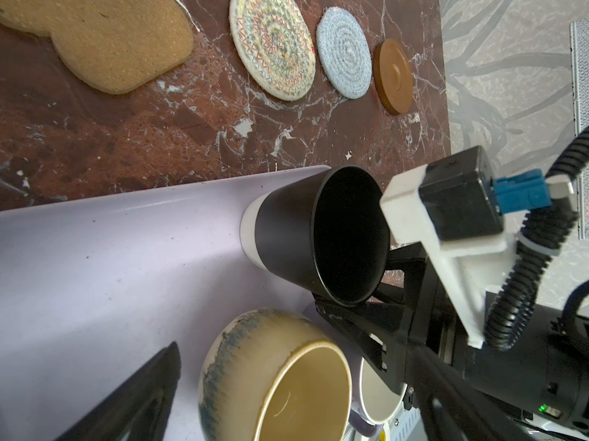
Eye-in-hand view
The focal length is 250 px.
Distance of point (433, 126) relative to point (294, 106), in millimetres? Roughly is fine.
396
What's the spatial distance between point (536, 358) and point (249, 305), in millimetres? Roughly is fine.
195
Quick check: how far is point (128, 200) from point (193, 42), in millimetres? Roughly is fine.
127
